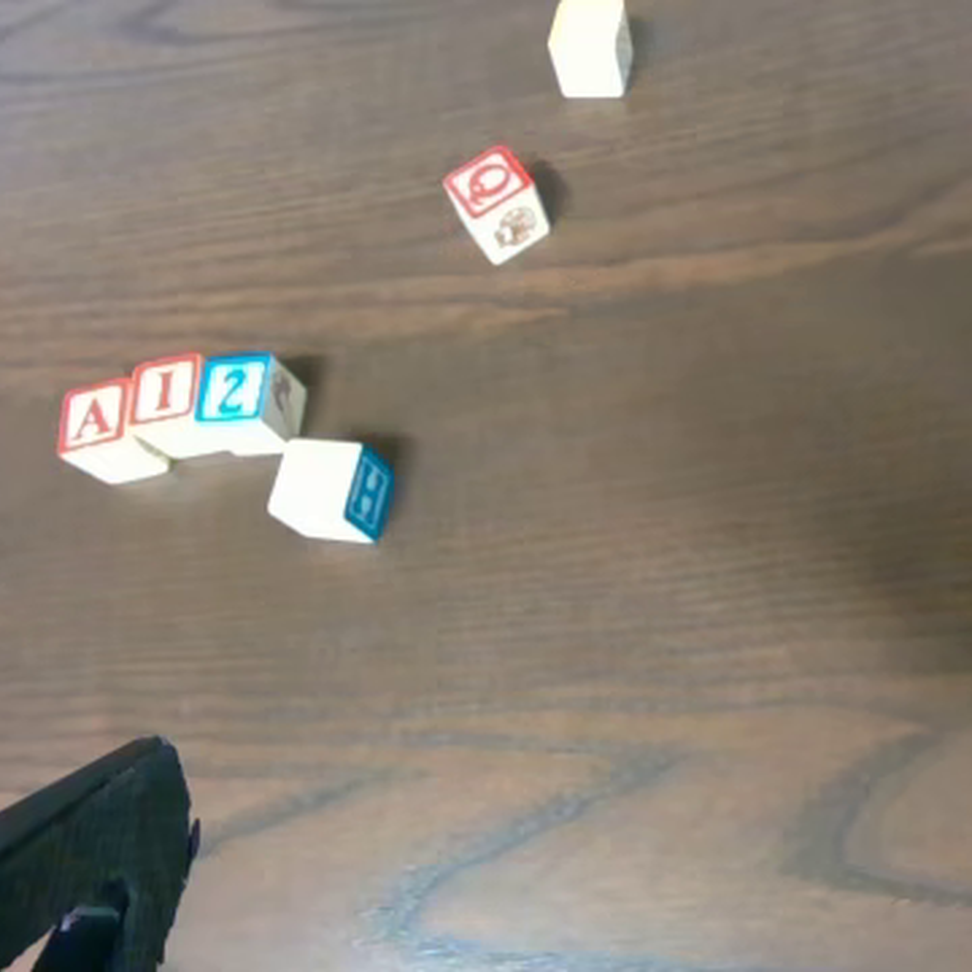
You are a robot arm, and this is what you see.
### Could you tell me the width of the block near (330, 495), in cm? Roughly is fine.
4 centimetres

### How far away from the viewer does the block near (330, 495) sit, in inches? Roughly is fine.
12 inches

